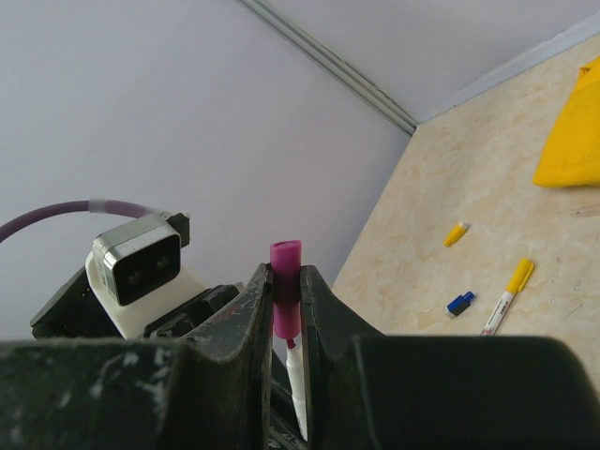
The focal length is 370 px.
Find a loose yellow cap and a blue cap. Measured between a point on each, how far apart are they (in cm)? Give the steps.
Loose yellow cap: pixel (457, 233), depth ≈ 51.3 cm
Blue cap: pixel (460, 302), depth ≈ 42.9 cm
Difference across the image ≈ 8.5 cm
Depth difference = 51.3 - 42.9 = 8.4 cm
Total distance = √(difference across the image² + depth difference²) = √(8.5² + 8.4²) = 12.0 cm
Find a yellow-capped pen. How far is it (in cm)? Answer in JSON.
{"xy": [521, 276], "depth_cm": 38.1}
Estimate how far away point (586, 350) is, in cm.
29.6
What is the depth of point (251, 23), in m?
0.841
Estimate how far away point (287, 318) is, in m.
0.144
